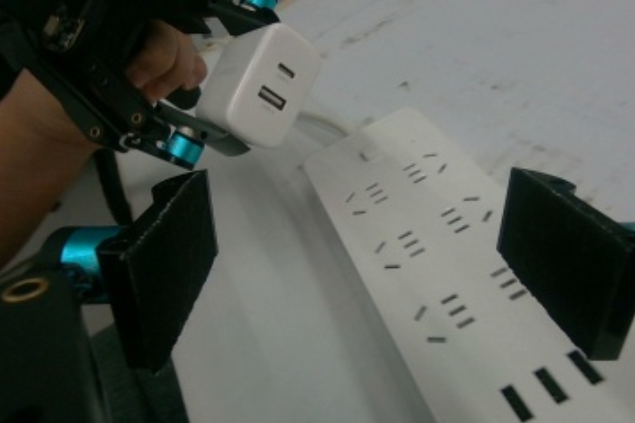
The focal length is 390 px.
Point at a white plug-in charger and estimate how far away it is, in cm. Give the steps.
Position in the image: (262, 75)
Edge pixels: (233, 132), (289, 29)
Size in pixels = √((289 - 233)² + (132 - 29)²) = 117 px
True size ≈ 4.8 cm
Depth = focal length × true size / size in pixels = 390 × 4.8 / 117 = 16.0 cm
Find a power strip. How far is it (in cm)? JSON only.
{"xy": [411, 201], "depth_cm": 21.4}
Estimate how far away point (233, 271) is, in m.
0.267
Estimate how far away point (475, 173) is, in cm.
21.2
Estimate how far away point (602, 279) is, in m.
0.072
